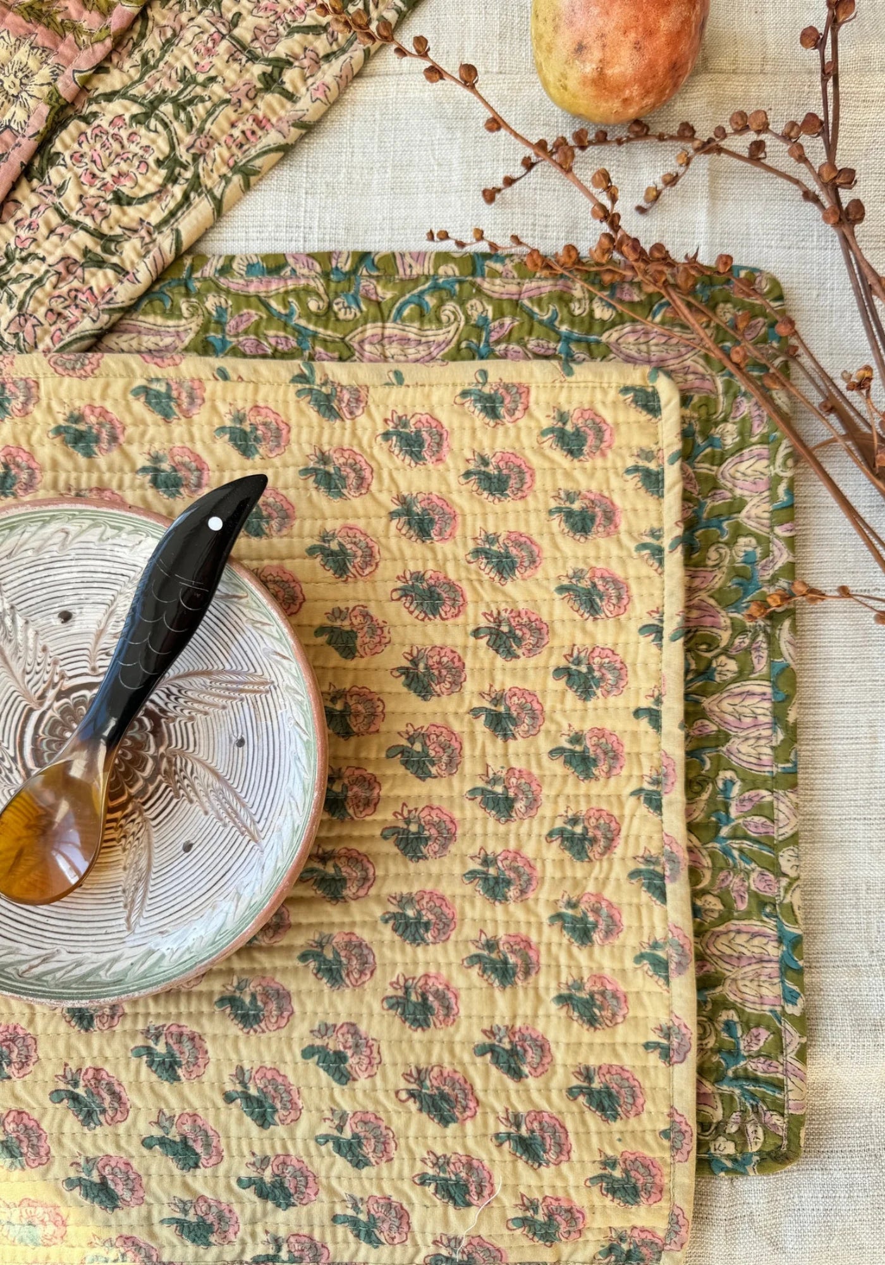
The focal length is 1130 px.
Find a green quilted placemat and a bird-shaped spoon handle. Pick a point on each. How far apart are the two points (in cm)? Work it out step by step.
Green quilted placemat: at (714, 593), depth: about 43.3 cm
Bird-shaped spoon handle: at (169, 606), depth: about 36.8 cm
Difference across the image: about 19.3 cm
Depth difference = 43.3 - 36.8 = 6.5 cm
Total distance = sqrt(difference across the image^2 + depth difference^2) = sqrt(19.3^2 + 6.5^2) = 20.4 cm
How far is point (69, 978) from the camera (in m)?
0.386
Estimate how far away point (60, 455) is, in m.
0.421
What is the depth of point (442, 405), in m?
0.428
